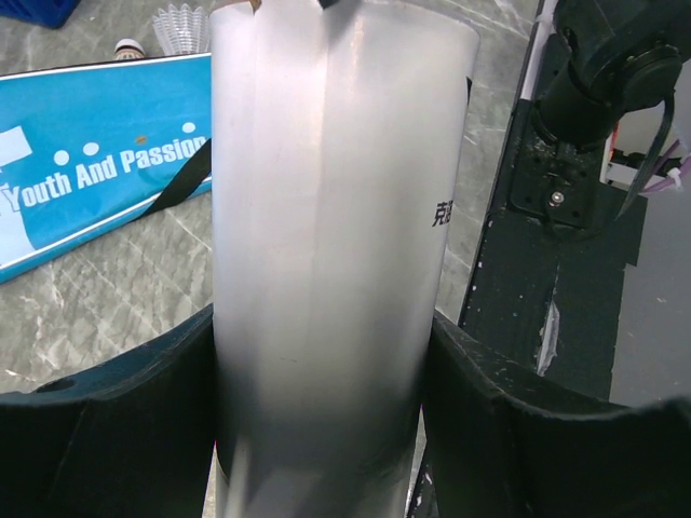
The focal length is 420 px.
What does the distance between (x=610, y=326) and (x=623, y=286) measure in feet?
0.119

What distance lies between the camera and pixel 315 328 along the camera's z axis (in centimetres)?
9.1

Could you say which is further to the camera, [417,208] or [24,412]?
[417,208]

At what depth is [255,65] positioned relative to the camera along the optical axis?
0.278 ft

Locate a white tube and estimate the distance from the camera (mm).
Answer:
(335, 216), 86 mm

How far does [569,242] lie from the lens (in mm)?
344

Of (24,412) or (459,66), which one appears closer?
(24,412)

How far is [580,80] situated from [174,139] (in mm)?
320

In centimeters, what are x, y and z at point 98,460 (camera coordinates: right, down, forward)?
(-3.8, 3.0, 6.4)

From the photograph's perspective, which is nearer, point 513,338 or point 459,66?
point 459,66

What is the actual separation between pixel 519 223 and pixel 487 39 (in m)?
0.205

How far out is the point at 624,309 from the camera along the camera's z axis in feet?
1.074

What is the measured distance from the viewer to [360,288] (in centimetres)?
9.0

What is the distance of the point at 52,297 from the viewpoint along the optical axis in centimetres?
33.5

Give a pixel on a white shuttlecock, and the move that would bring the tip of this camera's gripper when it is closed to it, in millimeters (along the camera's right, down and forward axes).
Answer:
[181, 27], offset (-158, -255, 275)

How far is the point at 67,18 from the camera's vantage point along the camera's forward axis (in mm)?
429

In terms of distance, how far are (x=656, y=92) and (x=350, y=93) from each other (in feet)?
0.957

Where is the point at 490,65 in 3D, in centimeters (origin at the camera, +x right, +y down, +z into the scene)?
(14.3, -19.2, 41.0)

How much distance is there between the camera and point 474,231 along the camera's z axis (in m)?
0.353
